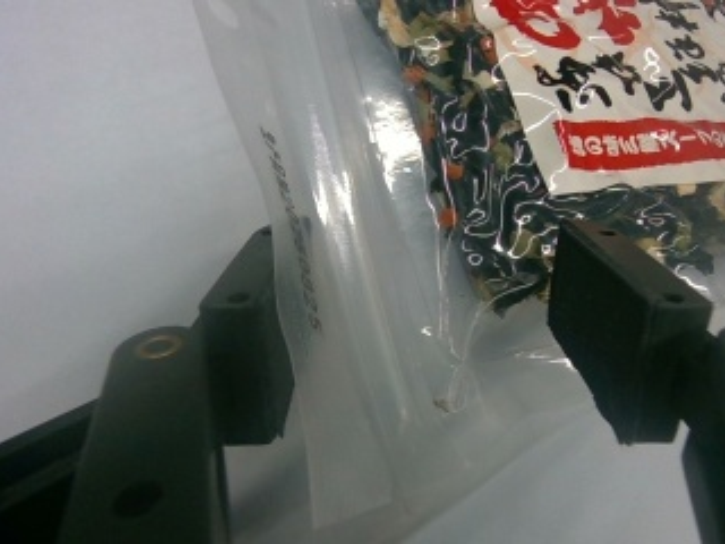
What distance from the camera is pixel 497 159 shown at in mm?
114

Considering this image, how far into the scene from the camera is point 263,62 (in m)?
0.133

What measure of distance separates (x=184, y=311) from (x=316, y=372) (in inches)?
1.25

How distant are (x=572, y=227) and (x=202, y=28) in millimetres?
109

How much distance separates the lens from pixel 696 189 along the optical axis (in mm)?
118

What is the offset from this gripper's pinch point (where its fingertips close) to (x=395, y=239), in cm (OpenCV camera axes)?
(-0.7, -0.3, 0.0)

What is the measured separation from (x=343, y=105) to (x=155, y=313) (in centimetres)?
6.5

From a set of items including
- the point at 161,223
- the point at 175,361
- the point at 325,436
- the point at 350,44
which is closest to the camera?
the point at 175,361

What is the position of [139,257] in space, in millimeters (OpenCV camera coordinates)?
(-46, -3, 107)

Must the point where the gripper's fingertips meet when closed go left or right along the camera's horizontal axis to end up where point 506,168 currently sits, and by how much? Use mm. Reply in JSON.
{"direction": "right", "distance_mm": 20}

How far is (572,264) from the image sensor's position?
90 mm

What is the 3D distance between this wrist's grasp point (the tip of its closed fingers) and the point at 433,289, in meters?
0.010

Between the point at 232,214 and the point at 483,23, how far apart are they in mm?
83

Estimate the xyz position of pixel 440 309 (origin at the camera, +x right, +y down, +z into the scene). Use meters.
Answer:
(0.018, 0.008, 0.110)

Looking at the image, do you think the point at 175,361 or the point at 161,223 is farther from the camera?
the point at 161,223

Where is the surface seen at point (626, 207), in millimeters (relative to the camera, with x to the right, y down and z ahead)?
(64, -16, 113)

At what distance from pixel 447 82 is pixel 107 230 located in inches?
3.36

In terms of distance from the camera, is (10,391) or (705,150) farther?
(705,150)

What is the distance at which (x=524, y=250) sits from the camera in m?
0.108

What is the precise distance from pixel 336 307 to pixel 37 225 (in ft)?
0.211

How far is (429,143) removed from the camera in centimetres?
11.7

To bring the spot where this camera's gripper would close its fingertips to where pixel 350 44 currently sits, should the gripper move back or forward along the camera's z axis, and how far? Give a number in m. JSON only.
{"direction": "forward", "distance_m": 0.028}

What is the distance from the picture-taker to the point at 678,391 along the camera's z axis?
72mm

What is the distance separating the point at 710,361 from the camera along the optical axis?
66 mm

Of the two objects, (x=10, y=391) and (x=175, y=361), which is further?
(x=10, y=391)

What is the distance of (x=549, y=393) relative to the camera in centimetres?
10.9

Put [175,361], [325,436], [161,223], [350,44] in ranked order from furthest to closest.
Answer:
[350,44] > [161,223] > [325,436] > [175,361]
